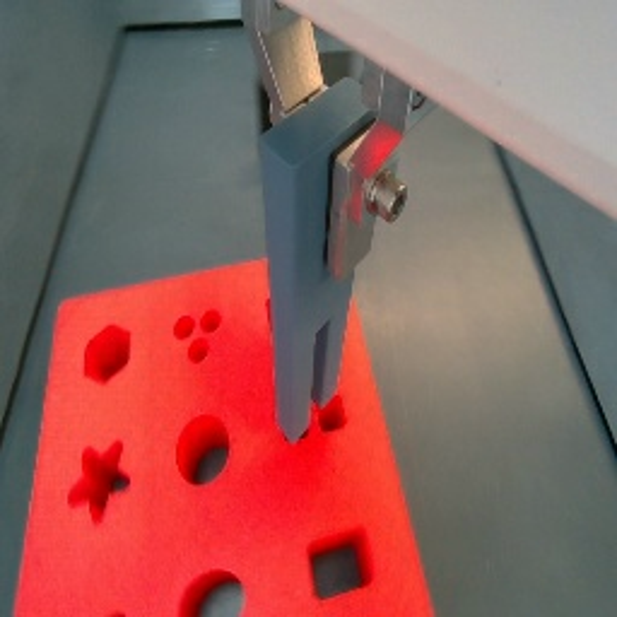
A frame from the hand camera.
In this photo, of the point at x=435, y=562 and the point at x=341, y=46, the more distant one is the point at x=341, y=46.
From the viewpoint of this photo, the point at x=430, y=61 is 0.07 metres away.
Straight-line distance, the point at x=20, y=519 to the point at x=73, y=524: 0.08 metres.
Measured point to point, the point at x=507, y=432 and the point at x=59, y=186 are 0.47 metres apart.
